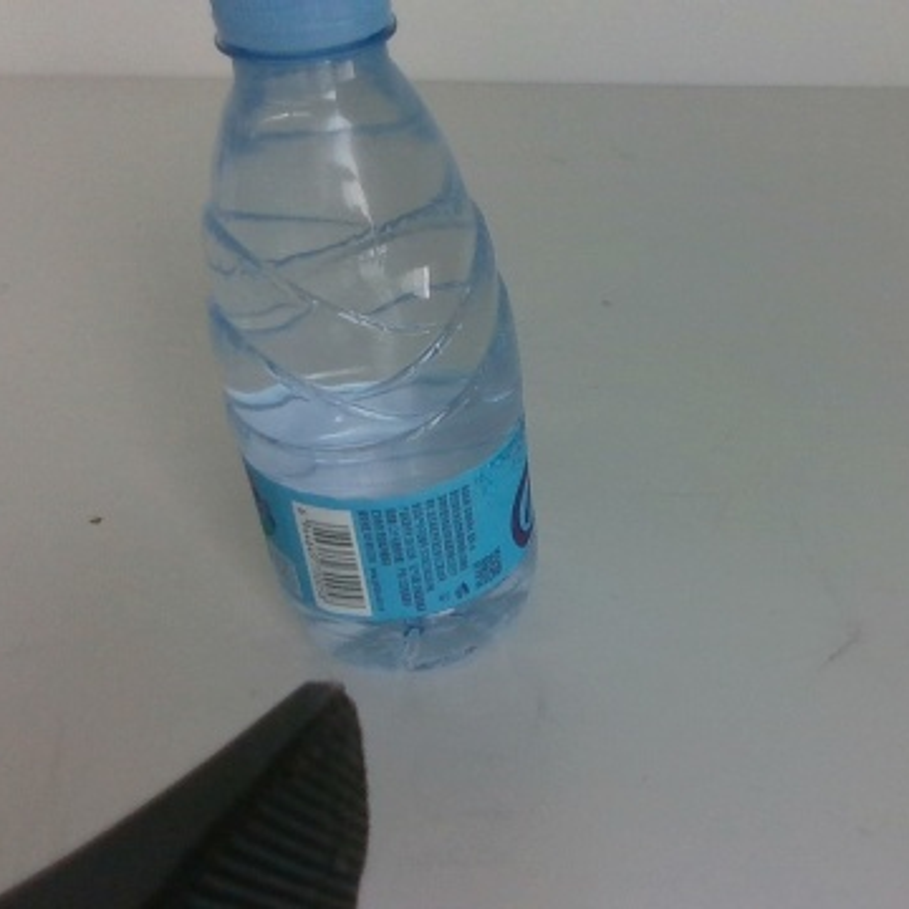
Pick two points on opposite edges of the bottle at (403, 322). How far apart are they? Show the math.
Physical size ≈ 6.2 cm
Edges: (216, 349), (509, 307)
Apparent size = √((509 − 216)² + (349 − 307)²) = 296 px
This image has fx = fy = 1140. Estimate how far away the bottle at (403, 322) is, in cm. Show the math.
Depth = focal length × physical size ÷ apparent size = 1140 × 6.2 ÷ 296 = 23.9 cm
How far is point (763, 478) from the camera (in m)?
0.345
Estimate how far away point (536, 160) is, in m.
0.530
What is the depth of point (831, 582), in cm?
31.0
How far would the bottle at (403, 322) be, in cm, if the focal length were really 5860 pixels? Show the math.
Depth = focal length × physical size ÷ apparent size = 5860 × 6.2 ÷ 296 = 122.7 cm
